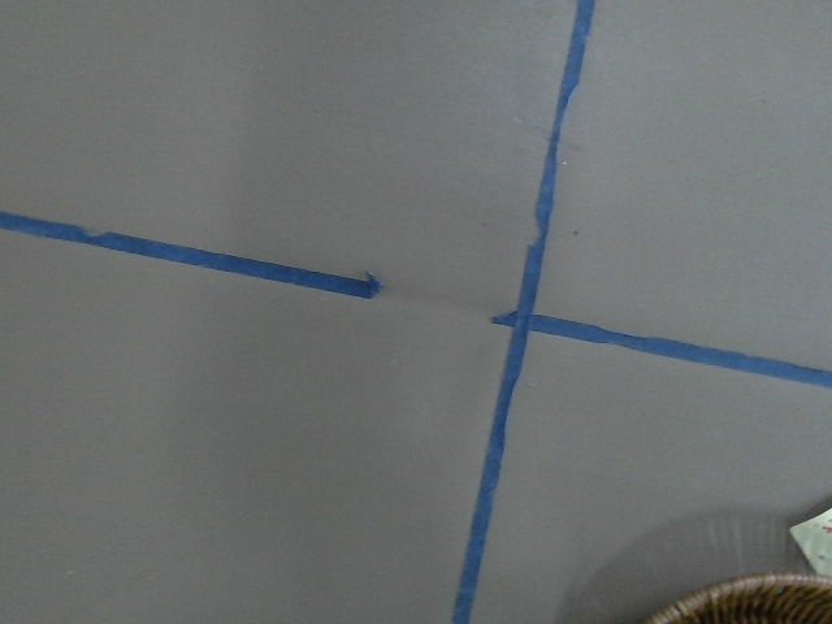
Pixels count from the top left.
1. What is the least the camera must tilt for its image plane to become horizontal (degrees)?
2 degrees
